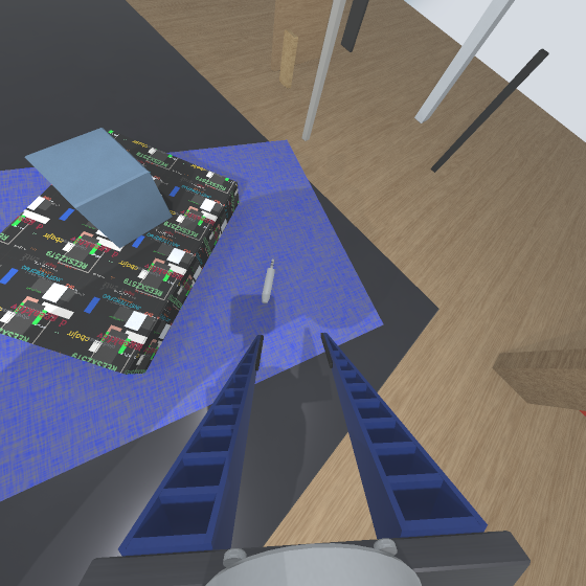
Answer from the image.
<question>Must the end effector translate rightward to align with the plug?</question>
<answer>No.</answer>
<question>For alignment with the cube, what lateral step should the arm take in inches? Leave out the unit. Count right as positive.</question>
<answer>-5.4</answer>
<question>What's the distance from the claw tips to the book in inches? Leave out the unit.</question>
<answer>6.7</answer>
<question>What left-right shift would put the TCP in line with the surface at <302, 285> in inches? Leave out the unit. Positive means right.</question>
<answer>+0.7</answer>
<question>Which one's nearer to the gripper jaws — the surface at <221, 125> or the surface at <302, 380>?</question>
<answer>surface at <302, 380></answer>
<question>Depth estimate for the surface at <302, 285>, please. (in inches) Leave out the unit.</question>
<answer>10.2</answer>
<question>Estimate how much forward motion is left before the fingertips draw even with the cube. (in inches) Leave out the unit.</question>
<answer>1.2</answer>
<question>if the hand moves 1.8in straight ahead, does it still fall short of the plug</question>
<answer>Yes.</answer>
